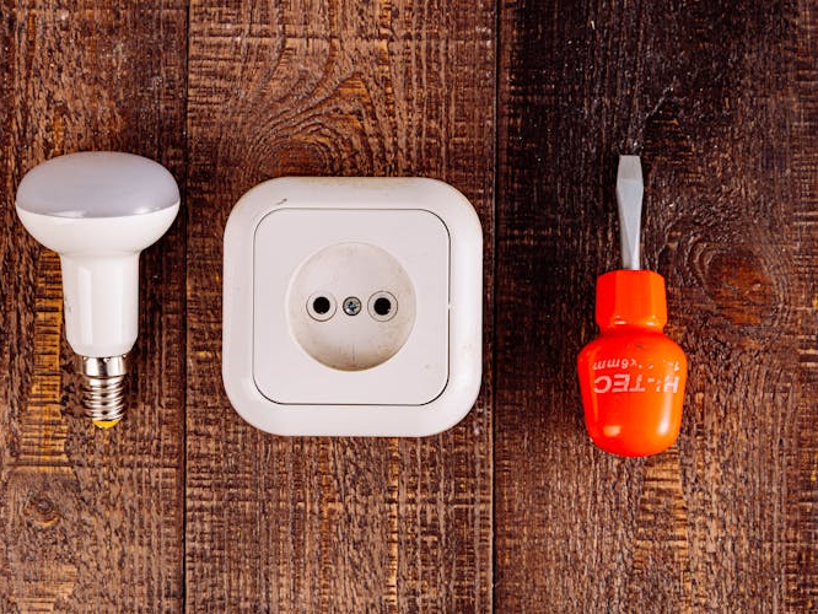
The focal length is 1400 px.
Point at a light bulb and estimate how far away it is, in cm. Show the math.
Location: (98, 254)
Edge pixels: (96, 151), (106, 426)
Span in the image = √((106 − 96)² + (426 − 151)²) = 275 px
Physical span ≈ 8.5 cm
Depth = focal length × physical span / span in the image = 1400 × 8.5 / 275 = 43.3 cm
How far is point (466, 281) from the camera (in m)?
0.447
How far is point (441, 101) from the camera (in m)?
0.468
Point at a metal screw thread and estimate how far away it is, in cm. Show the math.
Location: (103, 387)
Edge pixels: (103, 420), (105, 357)
Span in the image = √((105 − 103)² + (420 − 357)²) = 63 px
Physical span ≈ 2.0 cm
Depth = focal length × physical span / span in the image = 1400 × 2.0 / 63 = 44.4 cm
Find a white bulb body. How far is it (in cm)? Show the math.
Location: (100, 274)
Edge pixels: (97, 217), (103, 356)
Span in the image = √((103 − 97)² + (356 − 217)²) = 139 px
Physical span ≈ 4.4 cm
Depth = focal length × physical span / span in the image = 1400 × 4.4 / 139 = 44.3 cm
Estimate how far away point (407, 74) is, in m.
0.468
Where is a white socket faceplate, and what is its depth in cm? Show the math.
Location: (351, 324)
Edge pixels: (224, 295), (479, 317)
Span in the image = √((479 − 224)² + (317 − 295)²) = 256 px
Physical span ≈ 8.2 cm
Depth = focal length × physical span / span in the image = 1400 × 8.2 / 256 = 44.8 cm
